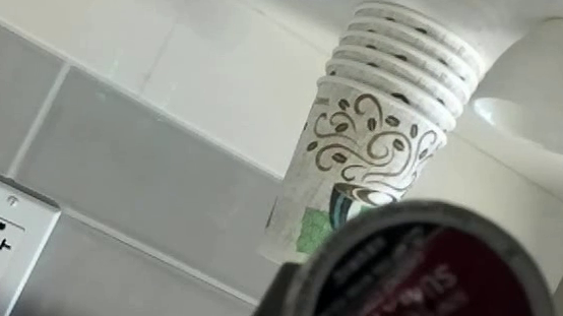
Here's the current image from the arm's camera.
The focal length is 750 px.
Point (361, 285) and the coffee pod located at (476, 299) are 2 centimeters apart.
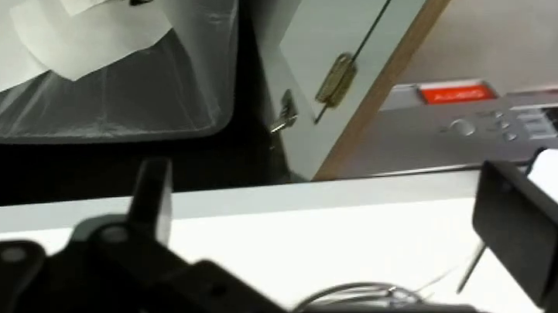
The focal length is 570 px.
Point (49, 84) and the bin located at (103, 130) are 12 centimeters apart.
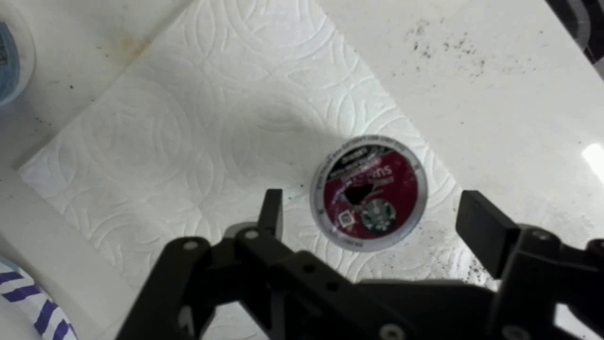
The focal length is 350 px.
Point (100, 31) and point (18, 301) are 14 centimeters apart.
